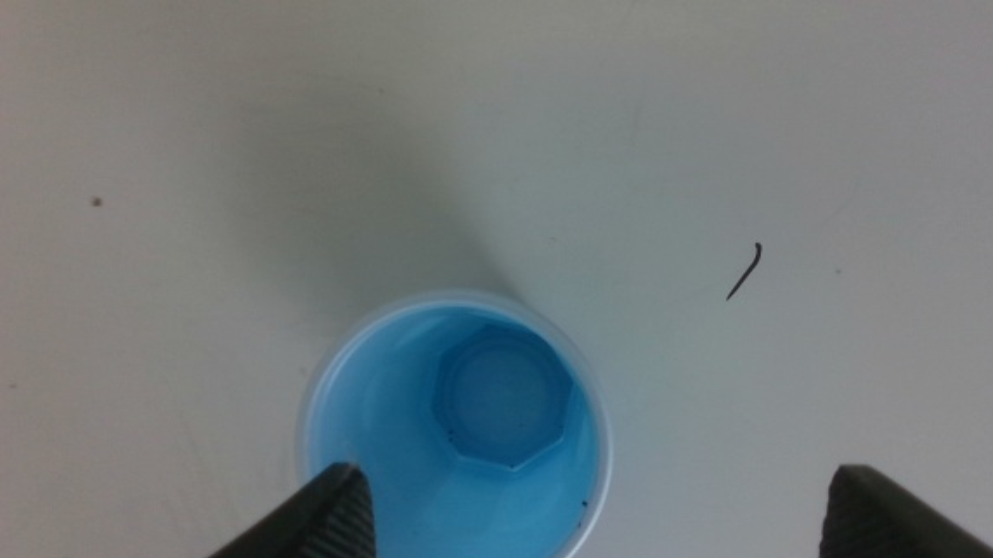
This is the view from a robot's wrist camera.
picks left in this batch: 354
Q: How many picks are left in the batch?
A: There are 354 picks left in this batch.
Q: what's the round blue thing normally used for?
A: Holding drinks
Q: How far off are the gripper fingertips from the cup at (460, 453)? Roughly is fine.
A: 5 inches
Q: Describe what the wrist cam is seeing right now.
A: A blue cup with an open top is standing on a pale, lightly marked surface, seen from above. Dark ribbed gripper fingers show at the bottom edge, and there's a short dark curved mark on the surface to the right of the cup.
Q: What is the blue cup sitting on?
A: A pale, flat surface
